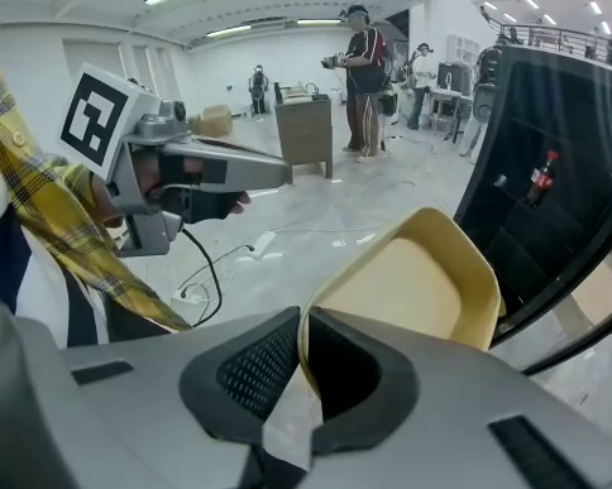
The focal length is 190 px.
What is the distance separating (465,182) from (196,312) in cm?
245.5

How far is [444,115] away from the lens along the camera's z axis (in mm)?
2466

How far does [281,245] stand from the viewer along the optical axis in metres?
1.18

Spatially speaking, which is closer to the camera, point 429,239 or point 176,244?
point 429,239

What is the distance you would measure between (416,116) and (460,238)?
143.38 inches

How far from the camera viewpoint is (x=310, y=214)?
1.36 metres

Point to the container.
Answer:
(419, 282)

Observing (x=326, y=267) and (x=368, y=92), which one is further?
(x=368, y=92)

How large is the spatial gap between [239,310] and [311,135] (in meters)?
1.32

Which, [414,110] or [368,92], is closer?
[368,92]

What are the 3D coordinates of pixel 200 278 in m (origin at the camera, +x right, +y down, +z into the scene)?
(-0.609, 0.208, 1.032)

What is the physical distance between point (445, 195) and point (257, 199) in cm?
163.8

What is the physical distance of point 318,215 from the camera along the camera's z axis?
1345mm

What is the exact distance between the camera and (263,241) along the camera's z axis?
1.21 meters

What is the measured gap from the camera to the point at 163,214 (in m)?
0.14

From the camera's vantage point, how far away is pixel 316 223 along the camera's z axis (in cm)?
129.5

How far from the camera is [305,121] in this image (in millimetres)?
1268

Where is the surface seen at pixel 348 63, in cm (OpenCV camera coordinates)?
(38.7, -161.1, 125.1)
